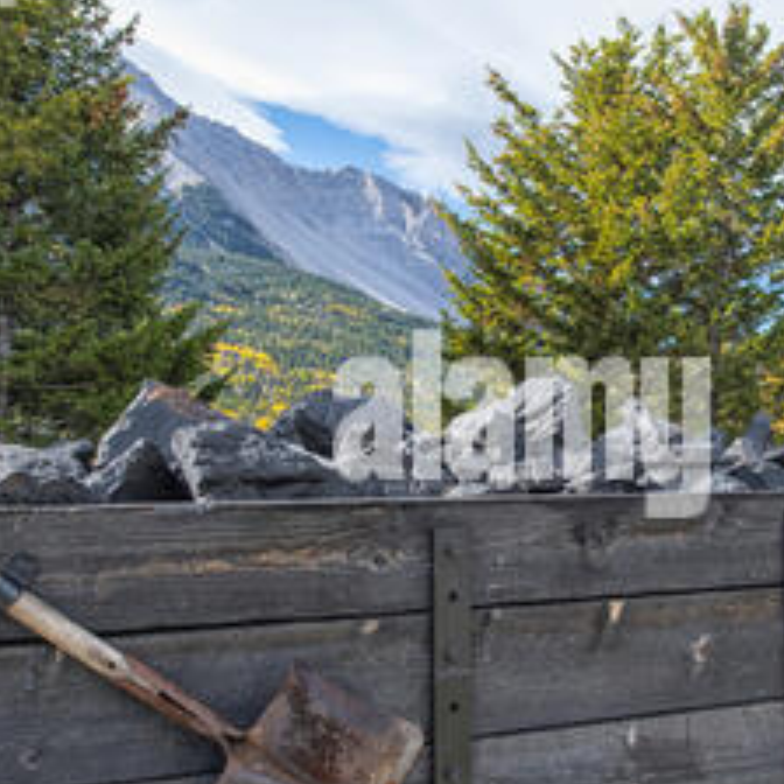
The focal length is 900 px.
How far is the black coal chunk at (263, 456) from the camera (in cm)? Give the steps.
Edge pixels: (188, 488), (357, 486)
True span ≈ 36.0 cm
Apparent span = sqrt((357 - 188)^2 + (488 - 486)^2) = 169 px
Depth = focal length * true span / apparent span = 900 * 36.0 / 169 = 191.7 cm
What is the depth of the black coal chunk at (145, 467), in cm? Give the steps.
Edge pixels: (85, 485), (186, 485)
True span ≈ 21.8 cm
Apparent span = 186 - 85 = 101 px
Depth = focal length * true span / apparent span = 900 * 21.8 / 101 = 194.3 cm
